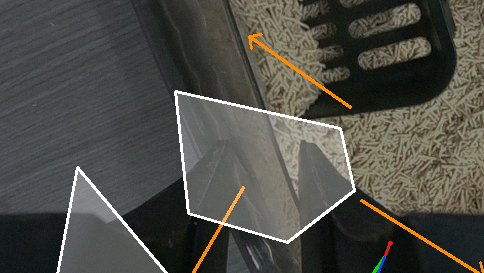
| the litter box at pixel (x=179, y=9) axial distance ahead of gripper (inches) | 1.0 |
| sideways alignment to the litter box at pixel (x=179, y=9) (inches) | 1.1 to the left |
